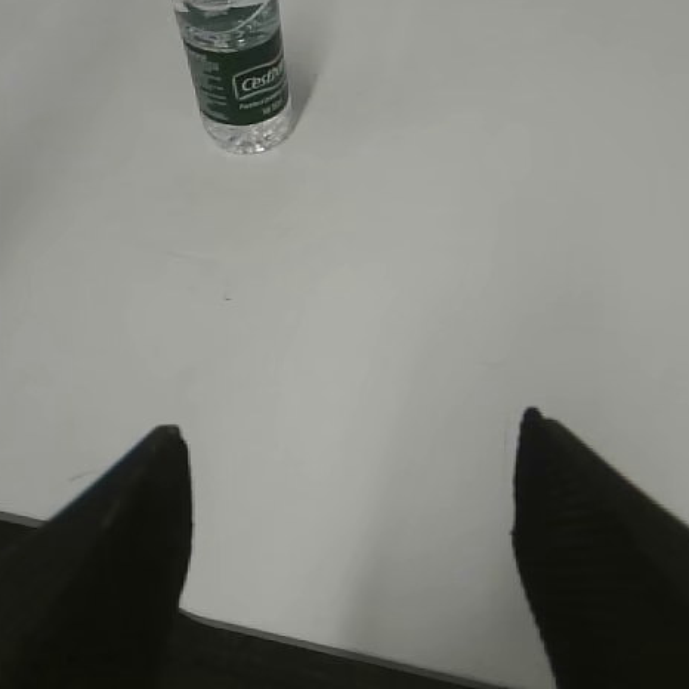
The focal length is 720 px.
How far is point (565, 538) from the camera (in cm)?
9.7
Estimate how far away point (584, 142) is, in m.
0.481
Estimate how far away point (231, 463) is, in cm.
35.0
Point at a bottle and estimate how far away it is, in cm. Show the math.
Location: (237, 64)
Opposite edges: (189, 70), (283, 56)
Size in the image = √((283 - 189)² + (70 - 56)²) = 95 px
Physical size ≈ 5.7 cm
Depth = focal length × physical size / size in the image = 720 × 5.7 / 95 = 43.2 cm
